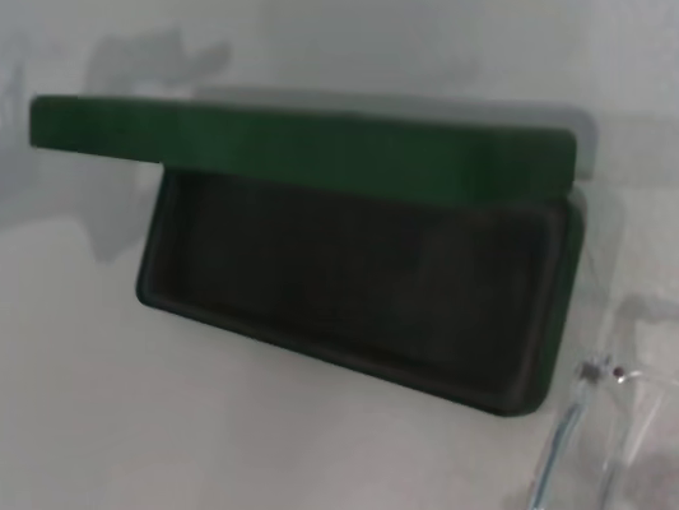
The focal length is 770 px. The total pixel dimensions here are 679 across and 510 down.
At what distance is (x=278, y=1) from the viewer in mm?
295

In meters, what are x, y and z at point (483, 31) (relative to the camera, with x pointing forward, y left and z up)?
(0.246, -0.046, 0.071)

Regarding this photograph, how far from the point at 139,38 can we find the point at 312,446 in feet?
0.629

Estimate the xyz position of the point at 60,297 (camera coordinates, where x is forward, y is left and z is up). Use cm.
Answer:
(33.3, 12.0, -1.8)

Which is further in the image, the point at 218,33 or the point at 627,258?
the point at 218,33

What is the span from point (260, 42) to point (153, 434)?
154 millimetres

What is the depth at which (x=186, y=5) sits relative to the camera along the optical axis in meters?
0.321

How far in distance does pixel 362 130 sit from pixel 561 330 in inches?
3.37

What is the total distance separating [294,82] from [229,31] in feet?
0.141

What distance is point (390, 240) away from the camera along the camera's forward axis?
246 mm

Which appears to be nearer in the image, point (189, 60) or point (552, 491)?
point (552, 491)

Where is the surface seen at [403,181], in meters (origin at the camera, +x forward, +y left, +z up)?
(0.170, -0.014, 0.016)

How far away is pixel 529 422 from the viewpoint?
0.220 m

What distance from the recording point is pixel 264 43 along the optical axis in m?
0.295

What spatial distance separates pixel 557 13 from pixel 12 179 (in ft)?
0.854

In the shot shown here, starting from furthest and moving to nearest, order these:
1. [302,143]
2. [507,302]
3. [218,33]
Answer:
[218,33]
[507,302]
[302,143]

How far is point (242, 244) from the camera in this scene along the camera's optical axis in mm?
277

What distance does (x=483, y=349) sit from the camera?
22.4 cm

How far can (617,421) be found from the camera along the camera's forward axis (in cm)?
20.9

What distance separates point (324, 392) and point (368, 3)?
0.446 ft

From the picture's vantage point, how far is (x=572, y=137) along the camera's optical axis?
200 mm

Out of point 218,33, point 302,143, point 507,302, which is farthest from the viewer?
point 218,33

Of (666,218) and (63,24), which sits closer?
(666,218)
